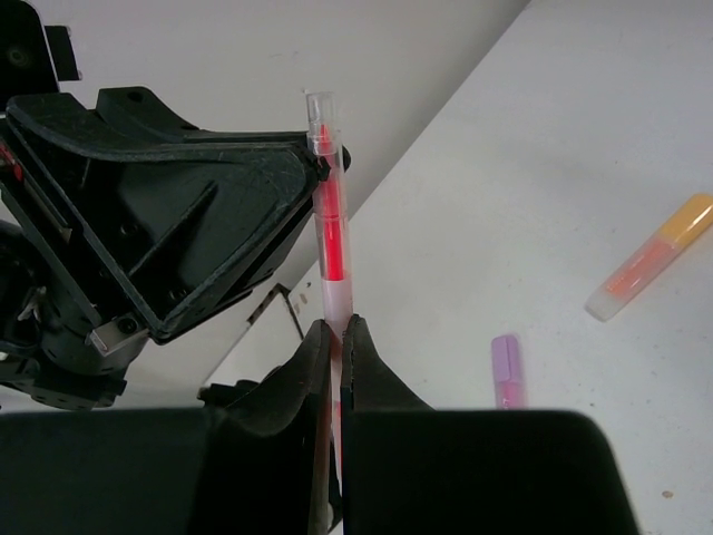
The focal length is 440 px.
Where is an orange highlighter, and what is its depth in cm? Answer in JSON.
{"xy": [692, 220], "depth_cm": 32.4}
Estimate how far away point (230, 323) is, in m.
0.784
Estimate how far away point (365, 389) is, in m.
0.086
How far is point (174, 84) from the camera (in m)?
0.574
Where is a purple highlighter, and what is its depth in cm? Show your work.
Location: (506, 350)
Opposite edges: (494, 373), (522, 371)
Span in the image = sqrt((522 - 494)^2 + (373 - 371)^2) = 28 px
Real span: about 2.3 cm
Depth = focal length * real span / span in the image = 440 * 2.3 / 28 = 36.1 cm
